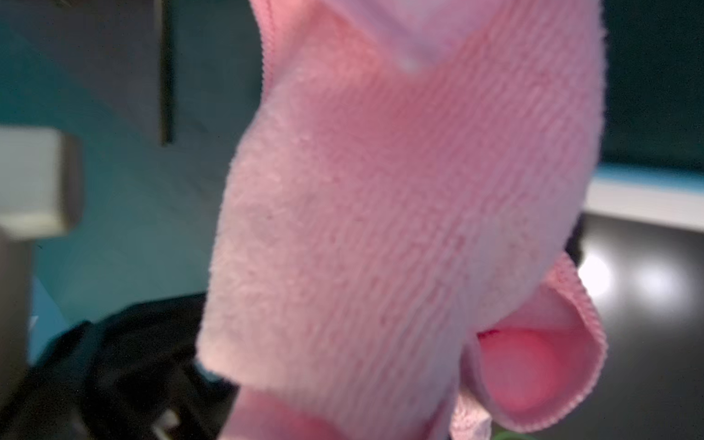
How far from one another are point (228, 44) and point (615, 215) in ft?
0.475

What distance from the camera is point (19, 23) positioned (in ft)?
0.629

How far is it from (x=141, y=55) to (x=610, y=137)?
7.59 inches

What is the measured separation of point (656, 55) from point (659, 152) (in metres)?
0.022

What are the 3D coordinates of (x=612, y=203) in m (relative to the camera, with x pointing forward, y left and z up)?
(0.081, -0.073, 0.004)

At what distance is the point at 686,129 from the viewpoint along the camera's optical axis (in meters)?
0.067

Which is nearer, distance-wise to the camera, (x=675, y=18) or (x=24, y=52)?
(x=675, y=18)

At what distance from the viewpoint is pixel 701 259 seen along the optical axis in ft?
0.253

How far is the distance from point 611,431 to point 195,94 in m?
0.215

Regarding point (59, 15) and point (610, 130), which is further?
point (59, 15)

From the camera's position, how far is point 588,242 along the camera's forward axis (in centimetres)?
8.9

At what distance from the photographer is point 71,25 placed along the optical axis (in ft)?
0.551

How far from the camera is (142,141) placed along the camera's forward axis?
18.5 centimetres

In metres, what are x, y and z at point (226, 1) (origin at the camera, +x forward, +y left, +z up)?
(0.114, 0.046, 0.076)

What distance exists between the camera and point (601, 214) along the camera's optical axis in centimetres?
8.4

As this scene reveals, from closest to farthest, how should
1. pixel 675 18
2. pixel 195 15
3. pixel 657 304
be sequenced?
pixel 675 18, pixel 657 304, pixel 195 15

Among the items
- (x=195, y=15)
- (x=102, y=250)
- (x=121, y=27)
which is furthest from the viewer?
(x=102, y=250)

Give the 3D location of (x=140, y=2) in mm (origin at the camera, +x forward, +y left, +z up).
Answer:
(136, 92, 89)

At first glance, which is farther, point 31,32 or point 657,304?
point 31,32

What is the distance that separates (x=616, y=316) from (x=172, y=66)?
7.84 inches

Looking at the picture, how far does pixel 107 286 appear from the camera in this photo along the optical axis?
338mm

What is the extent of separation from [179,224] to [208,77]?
10.5cm

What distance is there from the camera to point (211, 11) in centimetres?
11.9
